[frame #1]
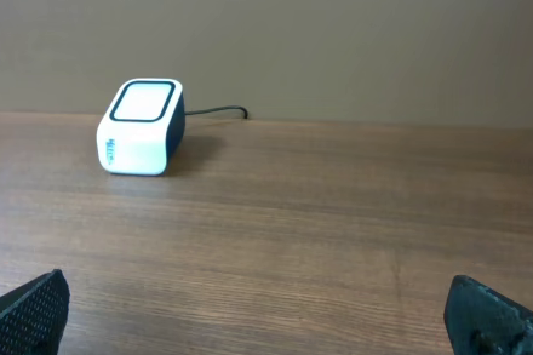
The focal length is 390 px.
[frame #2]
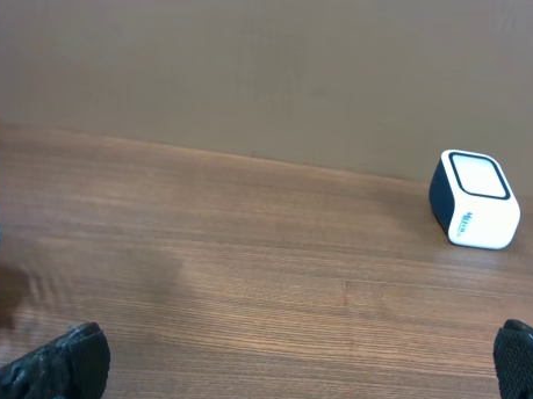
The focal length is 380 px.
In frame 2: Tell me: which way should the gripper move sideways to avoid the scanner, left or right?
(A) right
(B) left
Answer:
B
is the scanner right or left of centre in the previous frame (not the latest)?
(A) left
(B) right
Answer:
A
